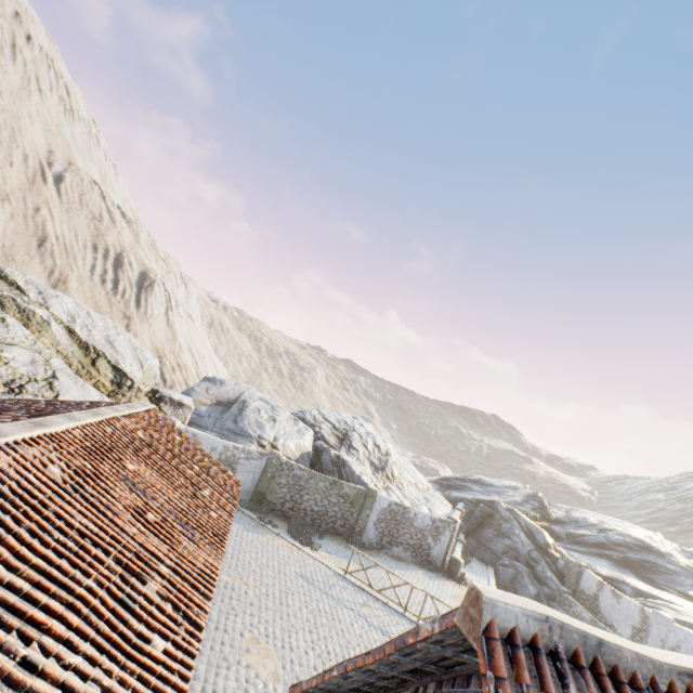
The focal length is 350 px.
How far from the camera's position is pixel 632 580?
27344 mm

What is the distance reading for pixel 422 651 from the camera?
310 centimetres

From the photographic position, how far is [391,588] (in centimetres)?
1652

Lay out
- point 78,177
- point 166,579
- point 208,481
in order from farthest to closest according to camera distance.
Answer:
point 78,177
point 208,481
point 166,579

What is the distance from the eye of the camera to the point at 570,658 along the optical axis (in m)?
2.51

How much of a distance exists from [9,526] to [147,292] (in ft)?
143

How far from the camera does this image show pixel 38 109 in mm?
45812

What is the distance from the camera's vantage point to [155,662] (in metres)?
4.25

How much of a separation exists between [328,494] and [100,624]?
57.5 ft

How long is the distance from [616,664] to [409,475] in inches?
1356

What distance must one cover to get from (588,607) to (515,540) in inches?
218

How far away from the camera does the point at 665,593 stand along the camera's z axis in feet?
87.9

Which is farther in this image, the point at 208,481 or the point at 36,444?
the point at 208,481

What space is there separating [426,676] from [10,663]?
3.94 meters

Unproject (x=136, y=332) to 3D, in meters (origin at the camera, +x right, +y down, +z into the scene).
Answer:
(-22.39, -1.45, 37.03)

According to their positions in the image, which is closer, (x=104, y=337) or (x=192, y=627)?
(x=192, y=627)

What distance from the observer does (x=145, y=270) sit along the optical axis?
4519 cm

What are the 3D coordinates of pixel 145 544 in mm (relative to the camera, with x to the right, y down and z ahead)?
(-3376, 3322, 5824)

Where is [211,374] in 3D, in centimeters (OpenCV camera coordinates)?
(-1919, 393, 4931)

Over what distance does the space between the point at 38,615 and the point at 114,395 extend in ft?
49.9

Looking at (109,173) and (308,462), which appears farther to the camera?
(109,173)

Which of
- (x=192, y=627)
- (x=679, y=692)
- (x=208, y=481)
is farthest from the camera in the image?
(x=208, y=481)

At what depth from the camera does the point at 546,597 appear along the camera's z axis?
2477 centimetres
